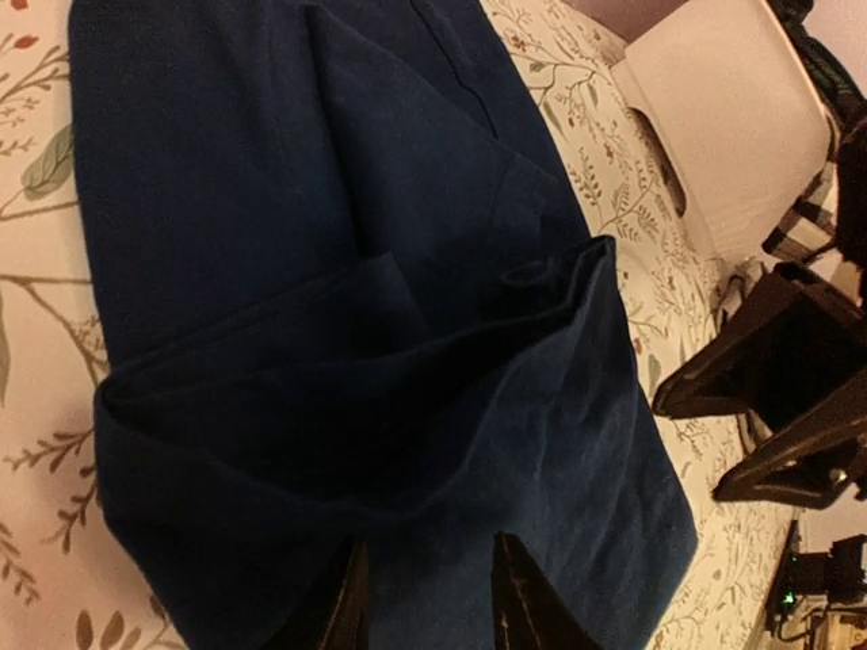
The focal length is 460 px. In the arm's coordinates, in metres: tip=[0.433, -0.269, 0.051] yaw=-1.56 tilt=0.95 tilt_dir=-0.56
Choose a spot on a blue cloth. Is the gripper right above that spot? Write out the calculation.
Blue cloth: at (362, 314)
Where the gripper would land: (374, 538)
Error right in the picture: about 0.001 m
Error up in the picture: about 0.065 m
Picture right, in the arm's axes = (cos(yaw), sin(yaw)) = (cos(-1.56), sin(-1.56)) = (0.011, -1.000)
Picture up, in the arm's axes = (-sin(yaw), cos(yaw)) = (1.000, 0.011)
Move = error right * picture right + error up * picture up = 0.001 * (0.011, -1.000) + 0.065 * (1.000, 0.011) = (0.065, 0.000) m
New position = tip + move = (0.433, -0.269) + (0.065, 0.000) = (0.498, -0.269) m
Distance to move = sqrt(0.065^2 + 0.000^2) = 0.065 m
Lined up (within 0.02 m)? 0.065 >= 0.02, so no
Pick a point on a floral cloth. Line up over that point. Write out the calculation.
Floral cloth: at (73, 595)
Where the gripper would land: (374, 538)
Error right in the picture: about -0.078 m
Error up in the picture: about -0.023 m
Picture right, in the arm's axes = (cos(yaw), sin(yaw)) = (cos(-1.56), sin(-1.56)) = (0.011, -1.000)
Picture up, in the arm's axes = (-sin(yaw), cos(yaw)) = (1.000, 0.011)
Move = error right * picture right + error up * picture up = -0.078 * (0.011, -1.000) + (-0.023) * (1.000, 0.011) = (-0.024, 0.078) m
New position = tip + move = (0.433, -0.269) + (-0.024, 0.078) = (0.409, -0.191) m
Distance to move = sqrt((-0.024)^2 + 0.078^2) = 0.082 m
Lined up before the move (within 0.02 m)? 0.082 >= 0.02, so no
